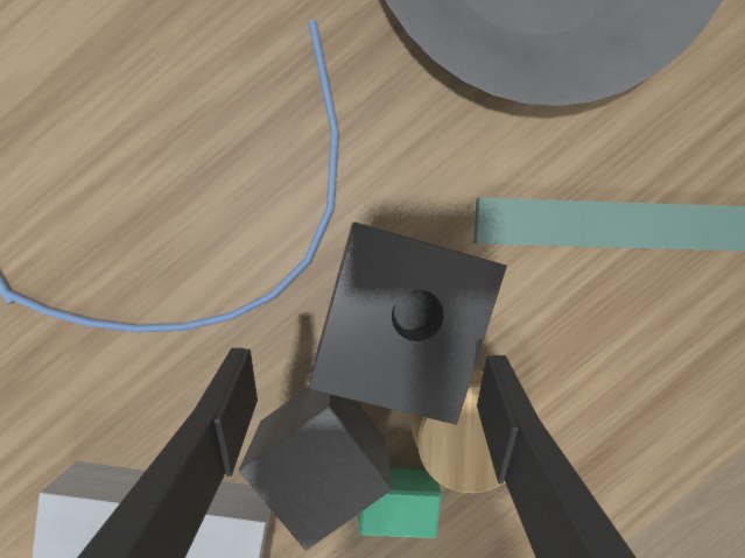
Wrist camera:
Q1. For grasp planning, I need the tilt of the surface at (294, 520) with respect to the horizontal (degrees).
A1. 0

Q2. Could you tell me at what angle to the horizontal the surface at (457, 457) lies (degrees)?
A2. 0

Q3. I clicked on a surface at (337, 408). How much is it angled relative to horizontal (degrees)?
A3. 89

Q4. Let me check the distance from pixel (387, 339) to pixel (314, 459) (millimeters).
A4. 69

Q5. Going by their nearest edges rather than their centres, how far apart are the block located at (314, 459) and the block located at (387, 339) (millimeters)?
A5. 13

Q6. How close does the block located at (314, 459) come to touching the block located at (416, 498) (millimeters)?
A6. 6

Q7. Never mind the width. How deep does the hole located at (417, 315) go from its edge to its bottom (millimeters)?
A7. 19

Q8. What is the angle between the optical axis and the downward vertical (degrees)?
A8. 8

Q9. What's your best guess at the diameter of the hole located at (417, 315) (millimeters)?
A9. 21

